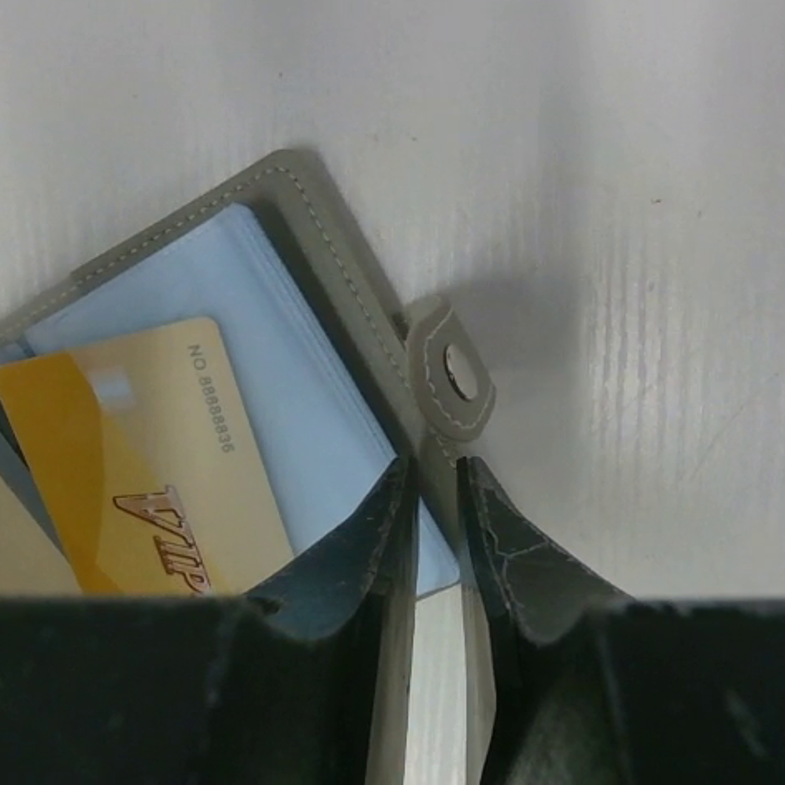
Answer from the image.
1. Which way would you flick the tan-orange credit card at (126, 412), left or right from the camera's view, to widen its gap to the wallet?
Left.
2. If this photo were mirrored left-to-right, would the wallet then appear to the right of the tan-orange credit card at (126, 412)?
No.
